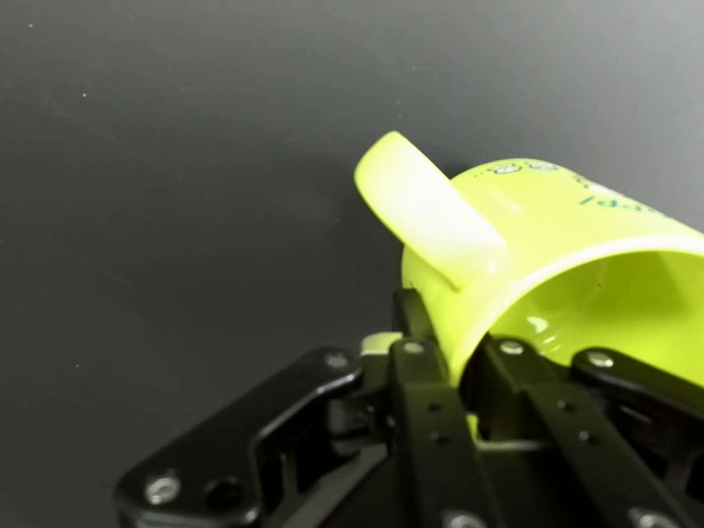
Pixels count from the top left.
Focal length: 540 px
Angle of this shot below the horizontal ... 73°
